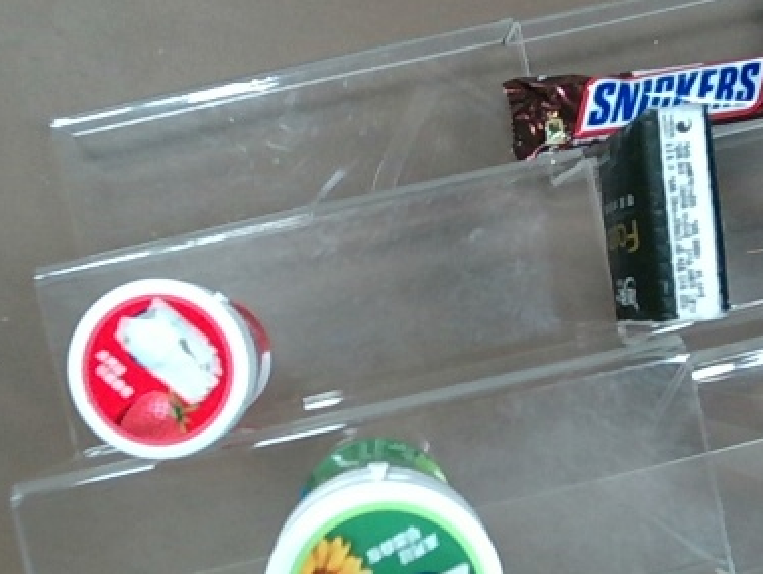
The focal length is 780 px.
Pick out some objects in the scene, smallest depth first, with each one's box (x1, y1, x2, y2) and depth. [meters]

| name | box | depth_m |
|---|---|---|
| red white round container | [67, 279, 270, 459] | 0.232 |
| small black box | [597, 105, 729, 321] | 0.267 |

